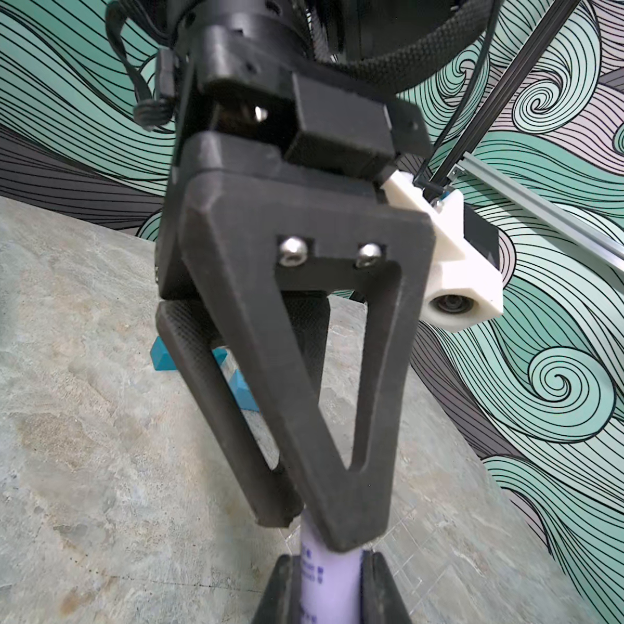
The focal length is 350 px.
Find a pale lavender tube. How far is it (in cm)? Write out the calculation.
Position in the image: (329, 570)
Opposite edges: (301, 567), (360, 567)
Size in the image = 360 − 301 = 59 px
Real size ≈ 1.4 cm
Depth = focal length × real size ÷ size in the image = 350 × 1.4 ÷ 59 = 8.3 cm
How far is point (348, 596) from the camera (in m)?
0.078
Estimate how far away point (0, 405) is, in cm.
24.6
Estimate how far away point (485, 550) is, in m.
0.442
